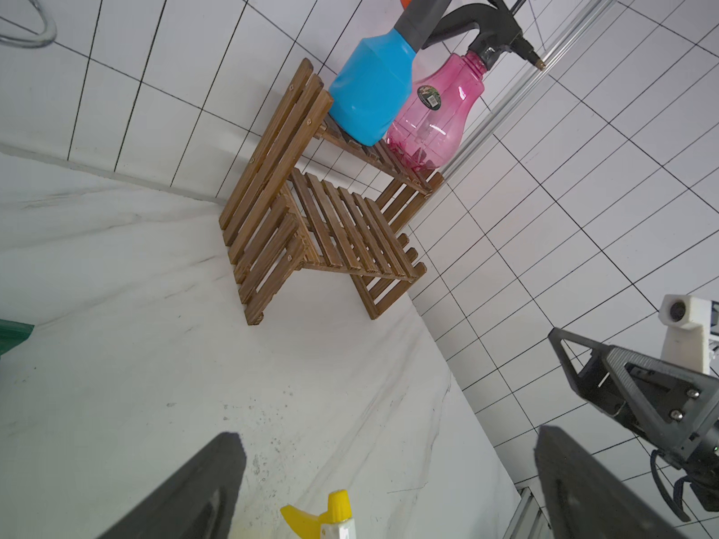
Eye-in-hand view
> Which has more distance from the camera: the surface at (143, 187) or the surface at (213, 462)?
The surface at (143, 187).
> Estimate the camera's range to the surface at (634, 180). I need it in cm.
Approx. 56.8 cm.
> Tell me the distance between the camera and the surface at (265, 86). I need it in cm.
Approx. 49.6 cm.
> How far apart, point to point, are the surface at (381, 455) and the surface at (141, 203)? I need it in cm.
Approx. 50.6 cm.
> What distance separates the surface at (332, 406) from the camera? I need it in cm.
Approx. 46.5 cm.
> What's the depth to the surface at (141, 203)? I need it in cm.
Approx. 46.3 cm.
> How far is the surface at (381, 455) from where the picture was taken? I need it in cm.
Approx. 46.8 cm.
